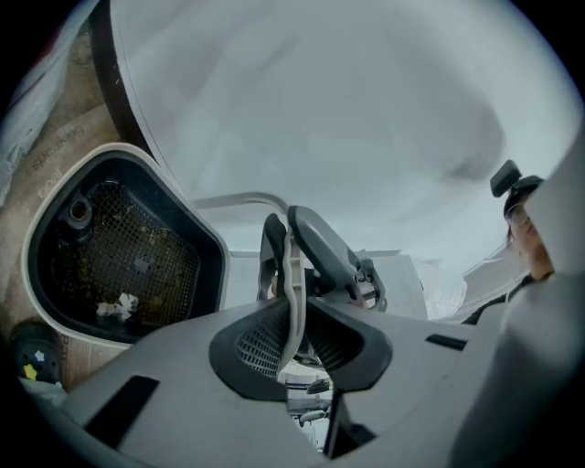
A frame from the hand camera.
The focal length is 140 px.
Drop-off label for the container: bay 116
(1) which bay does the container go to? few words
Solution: Bay 116
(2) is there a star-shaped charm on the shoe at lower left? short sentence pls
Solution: Yes, there's a star-shaped charm on the shoe.
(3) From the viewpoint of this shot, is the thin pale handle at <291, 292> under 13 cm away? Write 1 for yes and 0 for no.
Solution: 1
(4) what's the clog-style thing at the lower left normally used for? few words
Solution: Wearing on a foot
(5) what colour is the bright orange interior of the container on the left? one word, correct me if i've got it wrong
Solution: Black
